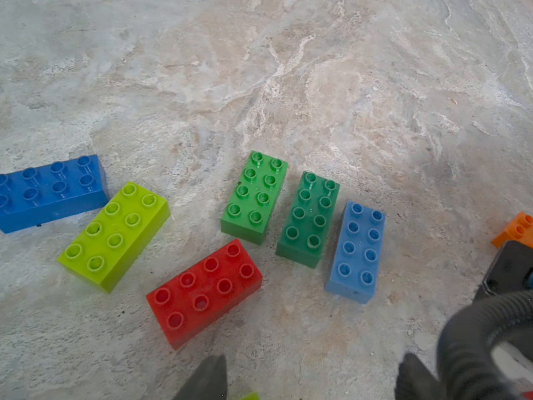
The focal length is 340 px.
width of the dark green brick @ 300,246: 3.0 centimetres
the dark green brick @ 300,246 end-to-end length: 6.2 centimetres
